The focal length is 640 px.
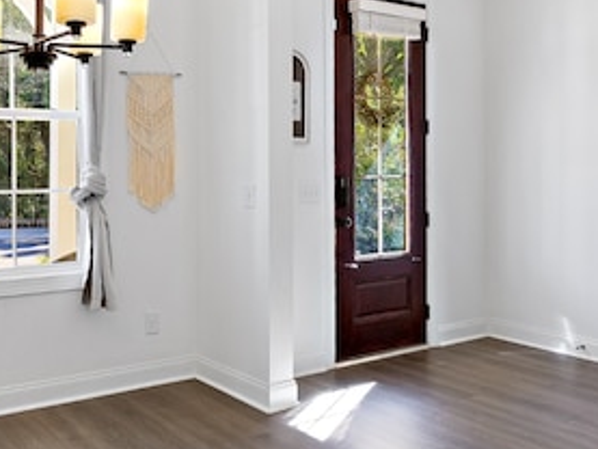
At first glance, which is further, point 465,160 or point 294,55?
point 465,160

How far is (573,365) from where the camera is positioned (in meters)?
4.83

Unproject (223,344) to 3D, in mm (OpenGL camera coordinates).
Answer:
(-467, -701, -3903)

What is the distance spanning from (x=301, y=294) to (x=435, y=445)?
4.04 ft

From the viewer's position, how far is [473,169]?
541cm

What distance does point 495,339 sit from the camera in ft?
17.7

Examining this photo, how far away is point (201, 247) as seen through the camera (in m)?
4.01

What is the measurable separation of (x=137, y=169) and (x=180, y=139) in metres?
0.37

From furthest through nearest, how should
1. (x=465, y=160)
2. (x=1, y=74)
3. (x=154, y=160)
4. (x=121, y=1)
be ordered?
1. (x=465, y=160)
2. (x=154, y=160)
3. (x=1, y=74)
4. (x=121, y=1)

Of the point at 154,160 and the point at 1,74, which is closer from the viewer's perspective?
the point at 1,74

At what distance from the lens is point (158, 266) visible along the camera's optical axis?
384 cm

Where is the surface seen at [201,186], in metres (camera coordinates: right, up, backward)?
(-0.61, 0.24, -3.99)

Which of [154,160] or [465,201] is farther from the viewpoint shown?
[465,201]

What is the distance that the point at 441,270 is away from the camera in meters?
5.19

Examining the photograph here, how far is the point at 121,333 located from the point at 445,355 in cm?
233

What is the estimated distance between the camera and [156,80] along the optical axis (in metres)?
3.70

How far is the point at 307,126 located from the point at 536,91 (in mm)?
1906

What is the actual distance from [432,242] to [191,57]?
2.33m

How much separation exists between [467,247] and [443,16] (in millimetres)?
1757

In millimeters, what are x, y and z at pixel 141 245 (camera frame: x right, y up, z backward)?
(-933, -123, -3734)

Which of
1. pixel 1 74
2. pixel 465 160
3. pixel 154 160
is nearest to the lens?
pixel 1 74

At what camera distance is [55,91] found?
341 cm

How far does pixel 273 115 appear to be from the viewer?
11.7 feet
